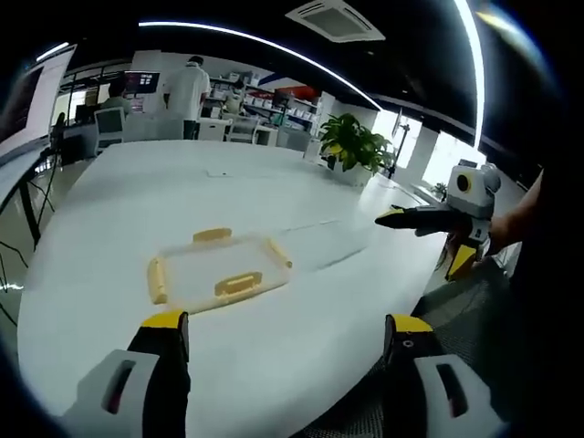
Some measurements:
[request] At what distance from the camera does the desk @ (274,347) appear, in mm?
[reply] about 177mm
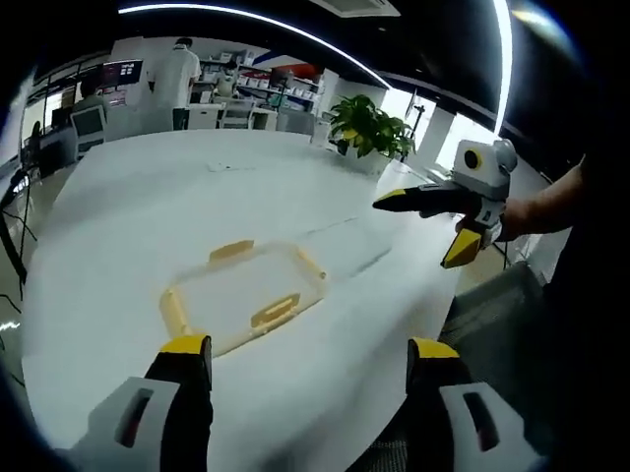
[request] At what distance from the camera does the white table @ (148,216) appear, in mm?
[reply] about 268mm
